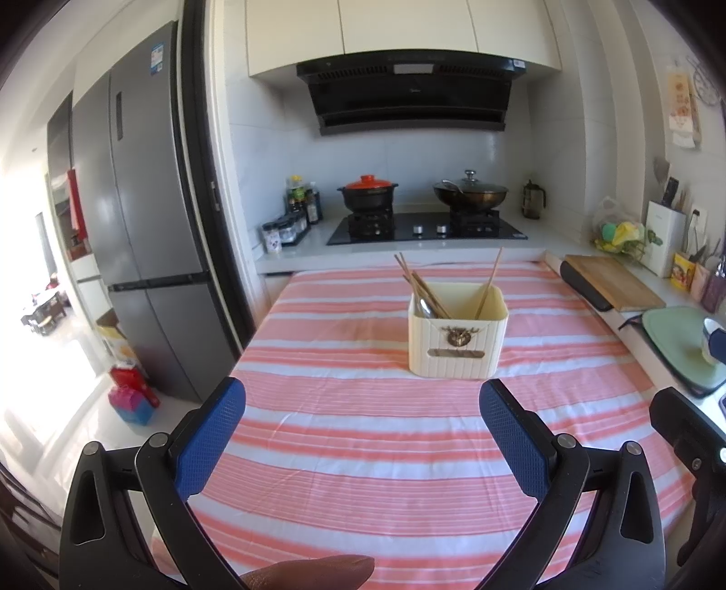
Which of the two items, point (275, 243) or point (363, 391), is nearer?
point (363, 391)

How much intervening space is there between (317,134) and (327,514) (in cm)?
145.4

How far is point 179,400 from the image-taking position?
1.389m

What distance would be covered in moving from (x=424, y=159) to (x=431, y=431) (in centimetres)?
125.6

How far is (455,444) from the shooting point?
0.346 meters

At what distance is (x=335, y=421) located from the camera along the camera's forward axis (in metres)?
0.410

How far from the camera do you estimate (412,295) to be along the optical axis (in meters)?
0.486

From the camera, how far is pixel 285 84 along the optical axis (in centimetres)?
98.5

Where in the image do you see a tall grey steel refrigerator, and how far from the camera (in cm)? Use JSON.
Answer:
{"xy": [136, 218], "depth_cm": 83.4}

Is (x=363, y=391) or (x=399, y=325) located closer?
(x=363, y=391)

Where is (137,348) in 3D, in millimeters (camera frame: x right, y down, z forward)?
(-1301, 280, 1238)

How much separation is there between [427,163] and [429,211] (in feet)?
0.804

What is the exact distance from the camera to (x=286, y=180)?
1.236 metres

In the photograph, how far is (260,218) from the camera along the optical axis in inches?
38.92

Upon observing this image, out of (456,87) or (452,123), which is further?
(452,123)

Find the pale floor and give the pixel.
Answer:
(55, 436)

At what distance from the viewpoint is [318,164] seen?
4.236 feet

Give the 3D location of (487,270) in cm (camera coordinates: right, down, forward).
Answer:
(39.8, -9.2, 81.3)

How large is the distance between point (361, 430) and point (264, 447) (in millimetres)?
153
